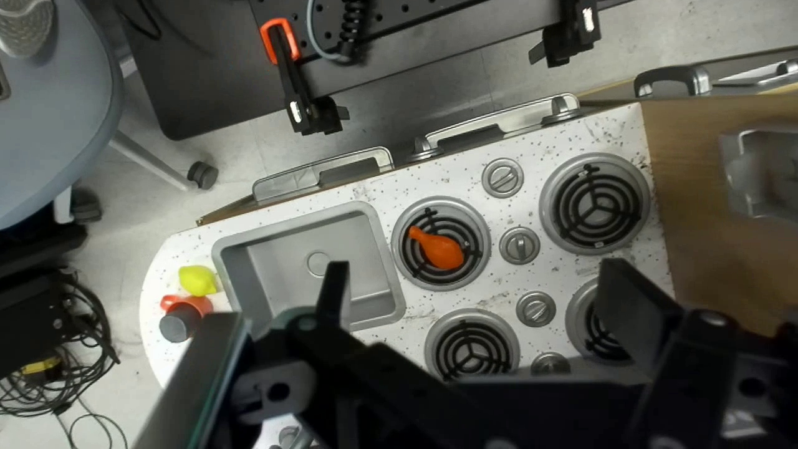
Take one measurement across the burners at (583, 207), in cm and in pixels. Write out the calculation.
Actual span ≈ 13.7 cm
Edges: (542, 223), (646, 184)
Span in the image = √((646 − 542)² + (223 − 184)²) = 111 px
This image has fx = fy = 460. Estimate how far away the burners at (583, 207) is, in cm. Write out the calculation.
Distance = focal length × actual span ÷ span in the image = 460 × 13.7 ÷ 111 = 56.8 cm
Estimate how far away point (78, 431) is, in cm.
145.0
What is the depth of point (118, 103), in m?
0.759
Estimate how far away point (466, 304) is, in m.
0.642
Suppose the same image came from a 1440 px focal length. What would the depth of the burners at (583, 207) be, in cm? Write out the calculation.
Distance = focal length × actual span ÷ span in the image = 1440 × 13.7 ÷ 111 = 177.7 cm
